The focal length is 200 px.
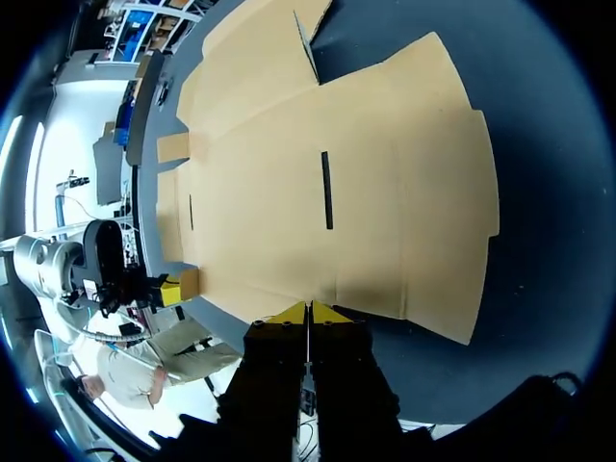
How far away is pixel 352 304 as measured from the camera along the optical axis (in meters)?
0.11

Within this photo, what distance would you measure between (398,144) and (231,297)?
19.0 centimetres

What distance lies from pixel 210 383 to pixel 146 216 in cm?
410.6

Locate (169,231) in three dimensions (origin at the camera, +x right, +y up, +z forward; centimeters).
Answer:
(-20.9, 0.0, 25.1)

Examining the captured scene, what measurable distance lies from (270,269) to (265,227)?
3.1cm

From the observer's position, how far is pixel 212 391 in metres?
2.77

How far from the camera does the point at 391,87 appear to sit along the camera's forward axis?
3.10 inches

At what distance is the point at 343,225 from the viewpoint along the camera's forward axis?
0.11 m

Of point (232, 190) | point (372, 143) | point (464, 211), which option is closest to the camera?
point (464, 211)

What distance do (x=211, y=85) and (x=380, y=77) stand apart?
0.684 ft

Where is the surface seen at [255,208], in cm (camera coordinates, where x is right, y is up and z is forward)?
(-4.1, 1.7, 14.8)

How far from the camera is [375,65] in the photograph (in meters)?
0.08

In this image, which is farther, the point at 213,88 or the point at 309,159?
the point at 213,88

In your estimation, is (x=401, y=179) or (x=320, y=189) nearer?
(x=401, y=179)

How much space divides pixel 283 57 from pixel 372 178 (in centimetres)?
12.3

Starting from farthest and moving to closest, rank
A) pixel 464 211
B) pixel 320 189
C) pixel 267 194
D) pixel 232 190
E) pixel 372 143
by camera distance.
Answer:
pixel 232 190
pixel 267 194
pixel 320 189
pixel 372 143
pixel 464 211

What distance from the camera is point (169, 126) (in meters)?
0.28

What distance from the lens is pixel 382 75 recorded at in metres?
0.08

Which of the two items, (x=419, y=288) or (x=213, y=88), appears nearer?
(x=419, y=288)

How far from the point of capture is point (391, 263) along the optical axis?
94 millimetres

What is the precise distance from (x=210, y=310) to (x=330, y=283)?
0.19 metres

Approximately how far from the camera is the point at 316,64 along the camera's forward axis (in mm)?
103

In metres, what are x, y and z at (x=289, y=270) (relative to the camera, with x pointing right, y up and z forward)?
(-0.014, -0.027, 0.135)
